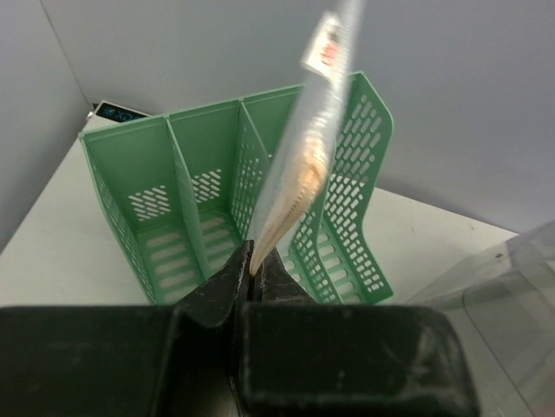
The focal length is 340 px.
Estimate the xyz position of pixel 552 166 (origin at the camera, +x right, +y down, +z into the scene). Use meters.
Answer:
(0.442, -0.071, 0.528)

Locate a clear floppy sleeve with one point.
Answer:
(314, 130)

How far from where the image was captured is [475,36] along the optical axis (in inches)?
15.59

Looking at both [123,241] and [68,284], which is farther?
[68,284]

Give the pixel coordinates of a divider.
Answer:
(186,195)

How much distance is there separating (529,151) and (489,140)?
0.203ft

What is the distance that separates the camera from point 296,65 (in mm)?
496

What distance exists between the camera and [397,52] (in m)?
0.439

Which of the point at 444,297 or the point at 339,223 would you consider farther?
the point at 339,223

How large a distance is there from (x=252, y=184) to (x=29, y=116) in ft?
1.278

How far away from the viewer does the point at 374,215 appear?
25.75 inches

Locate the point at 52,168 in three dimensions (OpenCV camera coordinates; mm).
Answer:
(-399, -79, 616)

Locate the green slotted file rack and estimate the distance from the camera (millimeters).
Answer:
[217,200], 556 millimeters

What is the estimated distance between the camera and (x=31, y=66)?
0.499 metres

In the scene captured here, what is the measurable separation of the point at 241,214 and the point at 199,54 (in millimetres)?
251

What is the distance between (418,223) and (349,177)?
240mm

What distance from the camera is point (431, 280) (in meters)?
0.615

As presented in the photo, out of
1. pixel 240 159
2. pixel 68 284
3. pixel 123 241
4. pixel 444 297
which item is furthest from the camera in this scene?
pixel 68 284

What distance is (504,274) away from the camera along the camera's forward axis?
36.9 cm

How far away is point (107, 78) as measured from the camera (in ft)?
1.978
